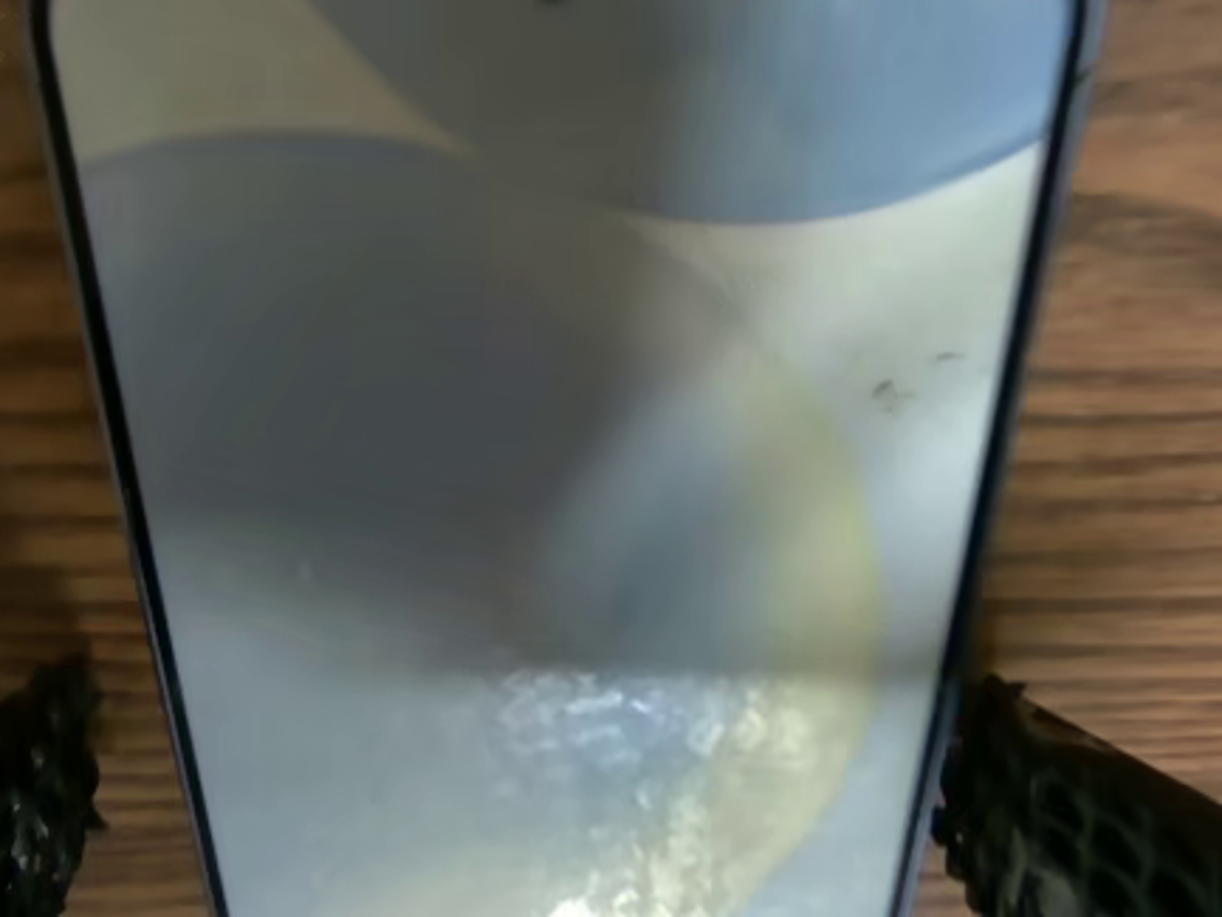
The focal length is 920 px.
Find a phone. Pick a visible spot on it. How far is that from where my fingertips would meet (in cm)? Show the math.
Where the fingertips would meet: at (523, 735), depth ≈ 9.5 cm
Phone: at (560, 410), depth ≈ 7.6 cm
Ahead = object depth - fingertip depth = 7.6 - 9.5 = -1.9 cm
Right of the fingertips ≈ 0.3 cm
Down from the fingertips ≈ -3.4 cm
Straight-line distance = √(ahead² + right² + down²) = √((-1.9)² + 0.3² + (-3.4)²) = 3.9 cm
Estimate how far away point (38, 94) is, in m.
0.067
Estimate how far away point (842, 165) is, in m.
0.068
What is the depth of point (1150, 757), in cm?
10.1
